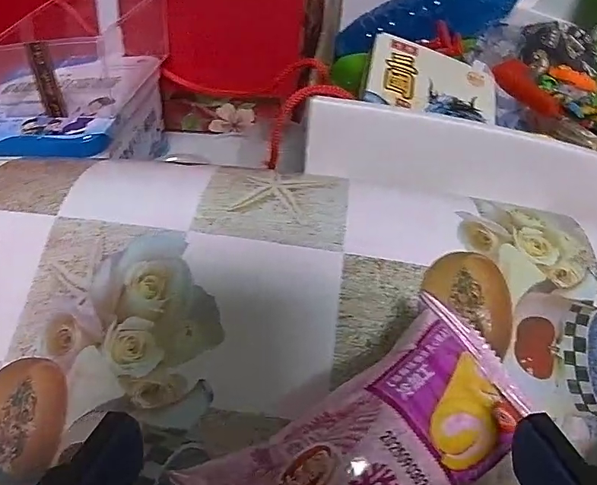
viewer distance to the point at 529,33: 405mm
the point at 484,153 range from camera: 224mm
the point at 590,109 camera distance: 345mm
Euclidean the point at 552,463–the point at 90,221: 184mm
